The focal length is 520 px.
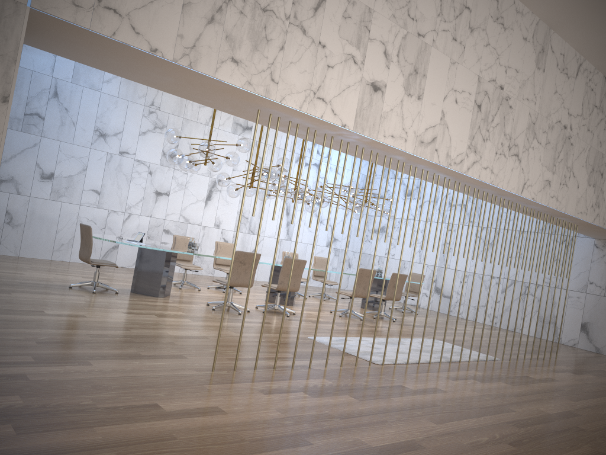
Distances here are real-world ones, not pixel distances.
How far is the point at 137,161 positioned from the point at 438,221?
7.81 meters

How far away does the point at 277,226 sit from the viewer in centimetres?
1487

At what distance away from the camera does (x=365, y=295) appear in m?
10.3

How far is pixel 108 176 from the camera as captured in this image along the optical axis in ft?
38.4

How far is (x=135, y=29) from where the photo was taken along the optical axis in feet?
12.5

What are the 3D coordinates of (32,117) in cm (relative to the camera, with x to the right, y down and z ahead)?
(-548, -222, 1061)

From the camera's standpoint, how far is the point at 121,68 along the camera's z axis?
447 cm

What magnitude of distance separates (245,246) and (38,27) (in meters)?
10.7

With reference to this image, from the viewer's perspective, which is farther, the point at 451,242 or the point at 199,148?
the point at 451,242

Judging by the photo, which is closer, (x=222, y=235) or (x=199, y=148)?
(x=199, y=148)

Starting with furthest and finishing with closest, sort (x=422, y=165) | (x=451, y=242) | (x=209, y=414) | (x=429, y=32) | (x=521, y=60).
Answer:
(x=451, y=242)
(x=521, y=60)
(x=422, y=165)
(x=429, y=32)
(x=209, y=414)

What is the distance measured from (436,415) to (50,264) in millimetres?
8471

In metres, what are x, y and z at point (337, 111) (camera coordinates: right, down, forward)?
(0.33, -1.14, 5.13)

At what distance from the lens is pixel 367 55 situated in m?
5.33

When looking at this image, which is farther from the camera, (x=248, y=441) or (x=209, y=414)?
(x=209, y=414)

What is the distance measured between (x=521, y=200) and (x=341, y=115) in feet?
13.7

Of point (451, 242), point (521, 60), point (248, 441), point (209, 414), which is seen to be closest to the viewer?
point (248, 441)

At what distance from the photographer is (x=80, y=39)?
388 centimetres

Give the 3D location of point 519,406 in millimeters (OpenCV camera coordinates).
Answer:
(2285, 1879, 5528)

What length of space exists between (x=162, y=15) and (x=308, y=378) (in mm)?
3484

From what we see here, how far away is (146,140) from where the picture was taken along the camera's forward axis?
40.0 feet

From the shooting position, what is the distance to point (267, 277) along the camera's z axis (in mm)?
14814

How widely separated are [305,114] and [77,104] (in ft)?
26.2
